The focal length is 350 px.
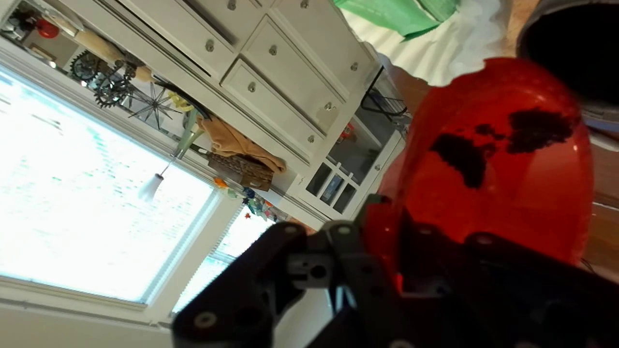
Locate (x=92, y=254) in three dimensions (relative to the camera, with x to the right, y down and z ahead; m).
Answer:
(-1.402, 0.510, 2.265)

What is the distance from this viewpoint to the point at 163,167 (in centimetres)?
225.0

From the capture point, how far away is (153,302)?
252.4 centimetres

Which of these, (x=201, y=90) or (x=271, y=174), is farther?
(x=271, y=174)

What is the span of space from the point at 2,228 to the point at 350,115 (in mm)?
2048

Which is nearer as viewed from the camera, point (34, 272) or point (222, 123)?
point (222, 123)

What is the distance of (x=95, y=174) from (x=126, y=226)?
40.8 centimetres

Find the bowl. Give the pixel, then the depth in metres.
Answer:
(522, 203), 0.183 metres

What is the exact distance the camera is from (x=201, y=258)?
2576 millimetres

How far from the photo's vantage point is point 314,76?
6.152 feet

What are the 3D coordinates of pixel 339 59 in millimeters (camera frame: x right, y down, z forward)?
(149, -633, 1936)

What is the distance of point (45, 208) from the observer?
202.7 cm

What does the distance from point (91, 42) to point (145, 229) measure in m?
1.272

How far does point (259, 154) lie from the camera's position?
1945 millimetres

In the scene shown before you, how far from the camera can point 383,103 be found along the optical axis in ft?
7.072

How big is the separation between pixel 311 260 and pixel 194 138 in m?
1.972

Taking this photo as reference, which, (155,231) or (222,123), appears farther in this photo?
(155,231)

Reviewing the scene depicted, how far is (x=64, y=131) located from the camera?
1.936 m

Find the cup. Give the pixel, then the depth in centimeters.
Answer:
(577, 52), 17.8 centimeters
